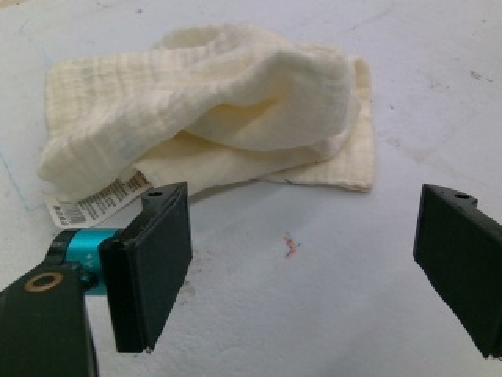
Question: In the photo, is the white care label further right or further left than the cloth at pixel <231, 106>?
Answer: Left.

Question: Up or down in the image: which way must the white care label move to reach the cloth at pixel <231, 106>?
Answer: Up.

